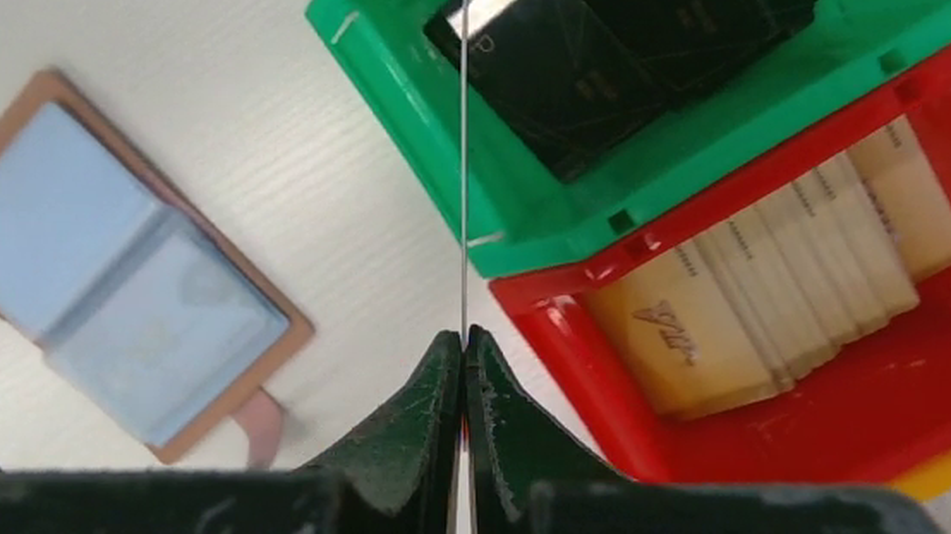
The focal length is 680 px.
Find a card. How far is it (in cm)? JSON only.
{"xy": [891, 163], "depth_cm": 25.7}
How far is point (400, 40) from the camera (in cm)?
23.5
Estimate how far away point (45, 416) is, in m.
0.322
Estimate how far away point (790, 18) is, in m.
0.248
